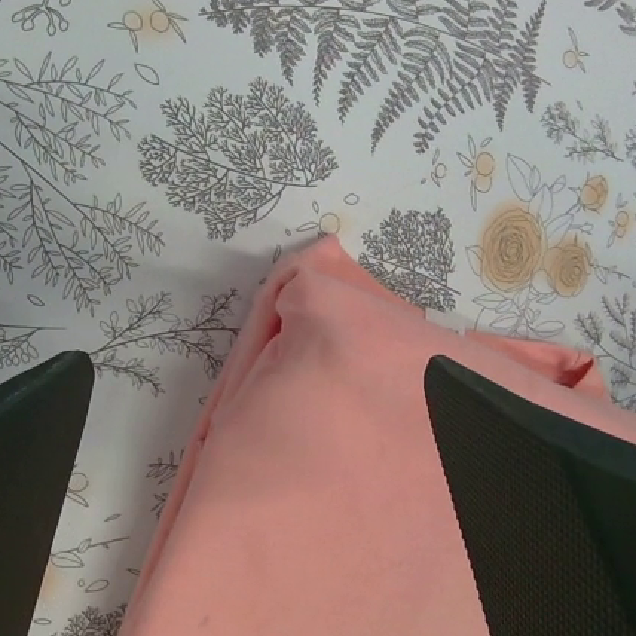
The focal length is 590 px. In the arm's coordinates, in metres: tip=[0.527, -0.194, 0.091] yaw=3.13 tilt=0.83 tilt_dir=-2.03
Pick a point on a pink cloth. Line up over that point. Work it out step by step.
Pink cloth: at (308, 532)
Spot straight below the gripper: (174, 320)
Offset right in the picture ≈ 0.040 m
Offset up in the picture ≈ -0.078 m
Picture right, in the arm's axes = (cos(yaw), sin(yaw)) = (cos(3.13), sin(3.13)) = (-1.000, 0.012)
Picture up, in the arm's axes = (-sin(yaw), cos(yaw)) = (-0.012, -1.000)
Move = offset right * picture right + offset up * picture up = 0.040 * (-1.000, 0.012) + (-0.078) * (-0.012, -1.000) = (-0.039, 0.078) m
Goal = tip + move = (0.527, -0.194) + (-0.039, 0.078) = (0.488, -0.116) m
Length of the move = sqrt((-0.039)^2 + 0.078^2) = 0.087 m
Lined up before moving (within 0.02 m)? 0.087 >= 0.02, so no
